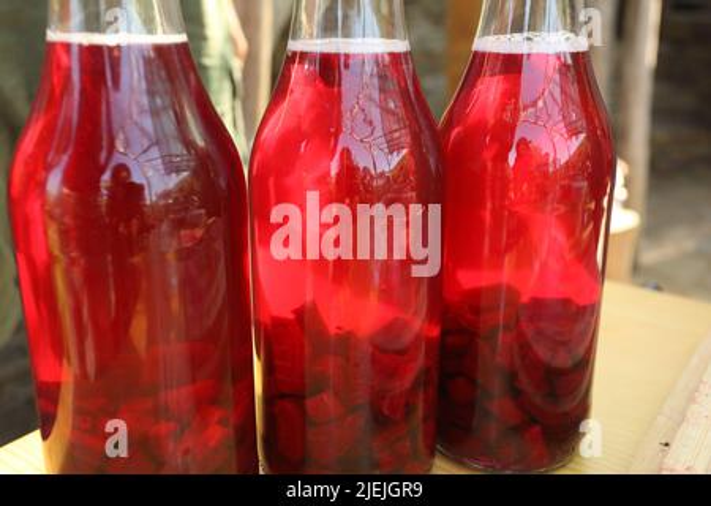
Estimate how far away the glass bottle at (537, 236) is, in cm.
42.0
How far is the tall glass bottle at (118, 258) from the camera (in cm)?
34.6
